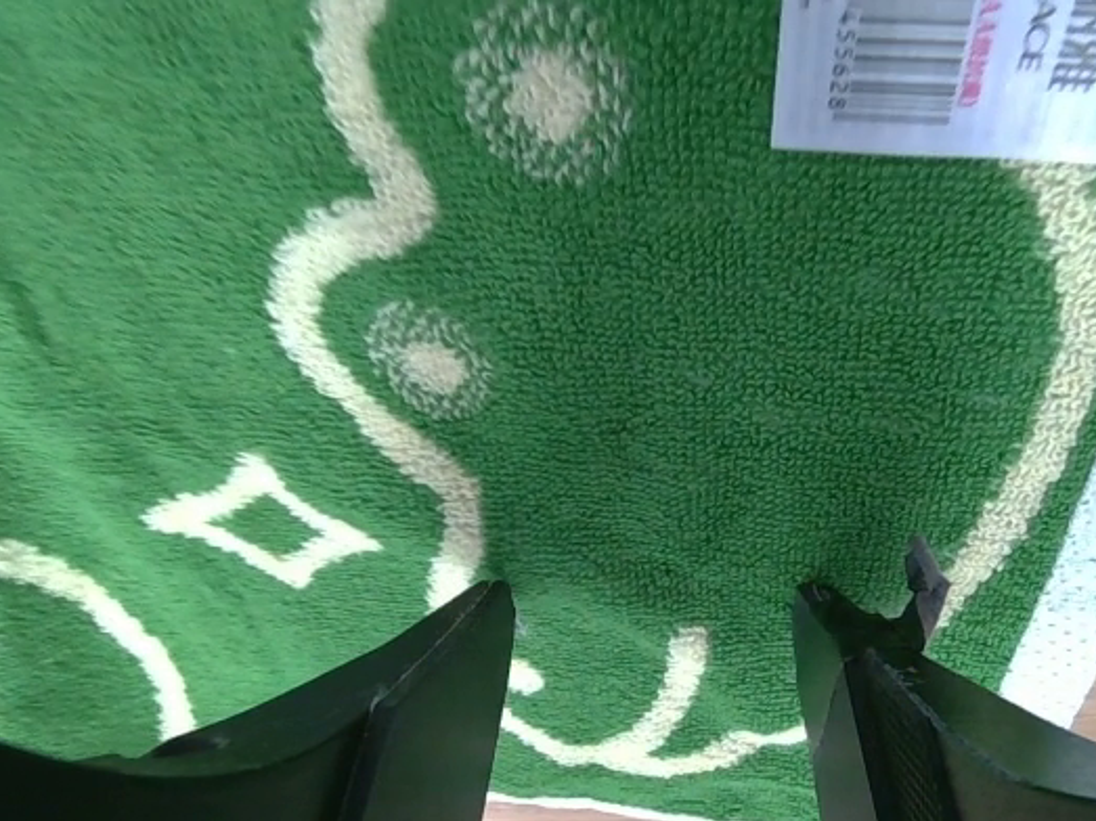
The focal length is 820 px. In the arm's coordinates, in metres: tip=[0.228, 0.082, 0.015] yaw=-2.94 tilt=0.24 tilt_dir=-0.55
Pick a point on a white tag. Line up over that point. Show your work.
White tag: at (1088, 82)
Going straight down, the gripper lands at: (654, 581)
Offset right in the image ≈ 0.048 m
Offset up in the image ≈ 0.088 m
Image right, in the arm's axes = (cos(yaw), sin(yaw)) = (cos(-2.94), sin(-2.94)) = (-0.980, -0.200)
Image up, in the arm's axes = (-sin(yaw), cos(yaw)) = (0.200, -0.980)
Move = offset right * image right + offset up * image up = 0.048 * (-0.980, -0.200) + 0.088 * (0.200, -0.980) = (-0.029, -0.096) m
Target = tip + move = (0.228, 0.082) + (-0.029, -0.096) = (0.199, -0.014) m
Length of the move = sqrt((-0.029)^2 + (-0.096)^2) = 0.100 m
Lined up already (within 0.02 m)? 0.100 >= 0.02, so no
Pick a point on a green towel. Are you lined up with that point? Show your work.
Green towel: at (395, 302)
Going straight down, the gripper lands at: (654, 581)
Offset right in the image ≈ -0.039 m
Offset up in the image ≈ 0.054 m
Image right, in the arm's axes = (cos(yaw), sin(yaw)) = (cos(-2.94), sin(-2.94)) = (-0.980, -0.200)
Image up, in the arm's axes = (-sin(yaw), cos(yaw)) = (0.200, -0.980)
Move = offset right * image right + offset up * image up = -0.039 * (-0.980, -0.200) + 0.054 * (0.200, -0.980) = (0.049, -0.045) m
Target = tip + move = (0.228, 0.082) + (0.049, -0.045) = (0.277, 0.037) m
Length of the move = sqrt(0.049^2 + (-0.045)^2) = 0.067 m
Lined up (within 0.02 m)? 0.067 >= 0.02, so no
